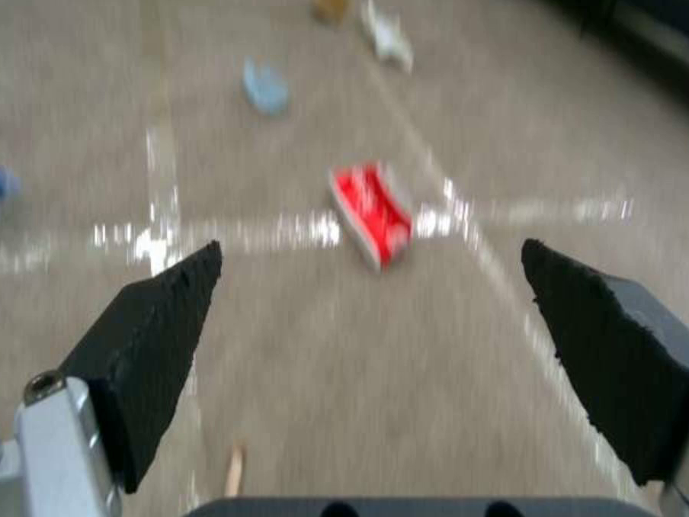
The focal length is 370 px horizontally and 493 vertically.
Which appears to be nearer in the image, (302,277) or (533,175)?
(302,277)

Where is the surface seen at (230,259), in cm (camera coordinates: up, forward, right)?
(-0.1, 53.9, -16.5)

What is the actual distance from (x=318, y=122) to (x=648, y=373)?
799mm

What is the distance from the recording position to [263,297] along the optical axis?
1.701 feet

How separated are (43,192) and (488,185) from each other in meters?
0.842

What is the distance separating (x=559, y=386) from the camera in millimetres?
581

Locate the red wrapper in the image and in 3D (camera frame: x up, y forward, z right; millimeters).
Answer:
(371, 210), at (64, 645, 48)

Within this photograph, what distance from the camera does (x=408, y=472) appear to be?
43.7 cm

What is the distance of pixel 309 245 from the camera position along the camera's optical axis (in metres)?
0.601

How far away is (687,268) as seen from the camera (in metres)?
0.943

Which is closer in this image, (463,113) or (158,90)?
(158,90)

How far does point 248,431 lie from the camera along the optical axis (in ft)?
1.348

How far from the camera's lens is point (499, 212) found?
0.819 m

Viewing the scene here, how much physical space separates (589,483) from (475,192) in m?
0.485

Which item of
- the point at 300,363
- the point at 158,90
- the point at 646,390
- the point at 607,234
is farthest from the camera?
the point at 607,234

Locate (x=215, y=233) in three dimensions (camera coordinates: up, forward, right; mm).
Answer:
(29, 560, -195)

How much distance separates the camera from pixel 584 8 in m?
2.007

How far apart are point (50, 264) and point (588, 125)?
1.511 metres
